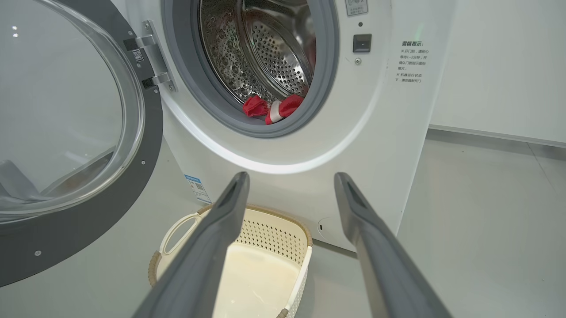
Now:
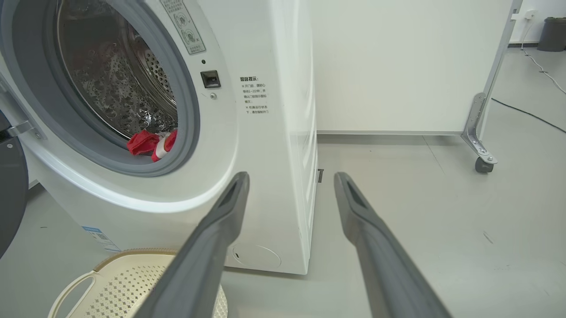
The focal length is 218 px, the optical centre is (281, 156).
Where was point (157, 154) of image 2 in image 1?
[271, 118]
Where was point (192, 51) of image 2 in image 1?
[352, 12]
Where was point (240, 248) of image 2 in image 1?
[329, 220]
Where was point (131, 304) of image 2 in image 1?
hidden
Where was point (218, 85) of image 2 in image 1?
[367, 50]
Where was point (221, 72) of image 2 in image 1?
[376, 36]
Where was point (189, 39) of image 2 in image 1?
[352, 0]
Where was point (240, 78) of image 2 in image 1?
[403, 43]
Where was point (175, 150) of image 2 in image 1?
[297, 113]
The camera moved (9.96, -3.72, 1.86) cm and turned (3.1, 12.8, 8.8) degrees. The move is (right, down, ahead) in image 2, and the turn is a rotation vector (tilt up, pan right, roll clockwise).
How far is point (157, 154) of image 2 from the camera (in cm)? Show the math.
In image 1: (271, 118)
Lens distortion: small
Without the rotation = (271, 118) rotated by (-3.1, -12.8, -8.8) degrees = (216, 135)
Disparity in x = 216 - 157 = 59 px
Pixels from centre = 216 - 281 = -65 px
Depth = (focal length * move right - pixels from centre * move ahead) / disparity = (218 * 9.96 - (-65) * 1.86) / 59 = (2171.28 - (-120.9)) / 59 = 2292.18 / 59 = 38.9 cm
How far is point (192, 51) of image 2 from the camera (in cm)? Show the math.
In image 1: (352, 12)
Lens distortion: small
Without the rotation = (352, 12) rotated by (-3.1, -12.8, -8.8) degrees = (280, 28)
Disparity in x = 280 - 192 = 88 px
Pixels from centre = 280 - 281 = -1 px
Depth = (focal length * move right - pixels from centre * move ahead) / disparity = (218 * 9.96 - (-1) * 1.86) / 88 = (2171.28 - (-1.86)) / 88 = 2173.14 / 88 = 24.7 cm
